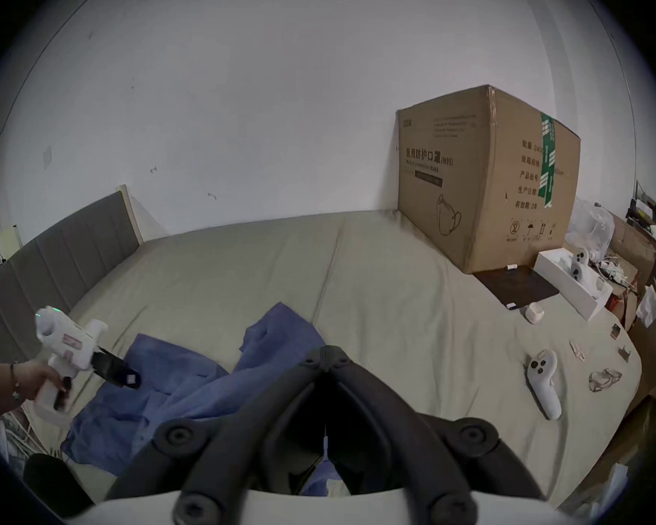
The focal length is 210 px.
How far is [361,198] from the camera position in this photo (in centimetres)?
99.3

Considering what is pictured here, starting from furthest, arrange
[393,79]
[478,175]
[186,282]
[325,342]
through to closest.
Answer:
[393,79], [186,282], [478,175], [325,342]

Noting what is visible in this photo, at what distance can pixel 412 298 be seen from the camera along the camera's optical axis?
1.448 feet

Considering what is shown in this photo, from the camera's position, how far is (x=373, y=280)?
50.9 centimetres

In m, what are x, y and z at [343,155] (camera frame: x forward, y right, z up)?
(0.887, 0.071, 0.483)

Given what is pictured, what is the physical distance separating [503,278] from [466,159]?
34.1cm

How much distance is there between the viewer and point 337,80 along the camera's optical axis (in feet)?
2.317

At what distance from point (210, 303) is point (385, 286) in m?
0.426

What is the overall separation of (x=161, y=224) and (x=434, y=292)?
1.334m

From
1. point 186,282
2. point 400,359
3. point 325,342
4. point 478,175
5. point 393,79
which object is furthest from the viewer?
point 393,79

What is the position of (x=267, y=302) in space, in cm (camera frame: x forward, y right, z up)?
(45.9, -13.5, -9.1)

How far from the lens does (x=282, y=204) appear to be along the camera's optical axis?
3.216ft

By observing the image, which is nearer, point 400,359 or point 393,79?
point 400,359

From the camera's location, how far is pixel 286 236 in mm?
779

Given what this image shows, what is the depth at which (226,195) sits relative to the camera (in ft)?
3.046

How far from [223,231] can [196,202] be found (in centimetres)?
25.4

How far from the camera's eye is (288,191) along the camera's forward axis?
0.951 meters

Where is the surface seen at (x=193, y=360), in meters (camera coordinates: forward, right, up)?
(0.310, -0.243, -0.178)

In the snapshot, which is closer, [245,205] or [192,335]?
[192,335]

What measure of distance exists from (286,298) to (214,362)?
0.212 meters

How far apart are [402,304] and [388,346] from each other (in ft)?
0.392

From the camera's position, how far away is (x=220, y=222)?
0.995 metres

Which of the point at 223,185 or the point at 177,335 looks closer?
the point at 177,335
